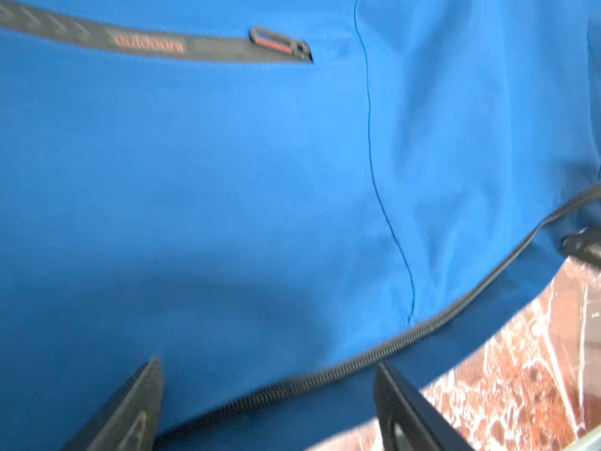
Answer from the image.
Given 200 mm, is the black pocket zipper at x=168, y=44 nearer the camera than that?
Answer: yes
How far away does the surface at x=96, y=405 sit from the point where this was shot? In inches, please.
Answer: Approximately 4.0 in.
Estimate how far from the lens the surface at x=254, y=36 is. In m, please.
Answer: 0.131 m or so.
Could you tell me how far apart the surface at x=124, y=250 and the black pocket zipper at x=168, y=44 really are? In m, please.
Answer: The distance is about 0.082 m.
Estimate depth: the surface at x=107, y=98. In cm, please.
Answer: It's about 10.4 cm away.
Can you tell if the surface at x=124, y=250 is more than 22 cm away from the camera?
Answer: no
